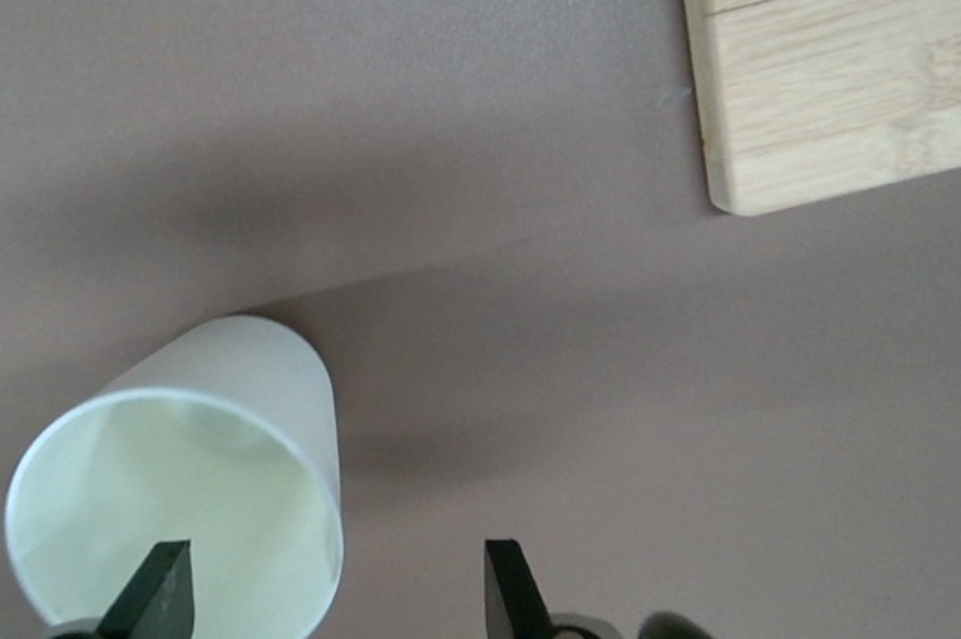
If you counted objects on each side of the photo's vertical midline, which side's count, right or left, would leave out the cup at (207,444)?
right
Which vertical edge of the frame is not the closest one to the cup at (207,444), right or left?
right
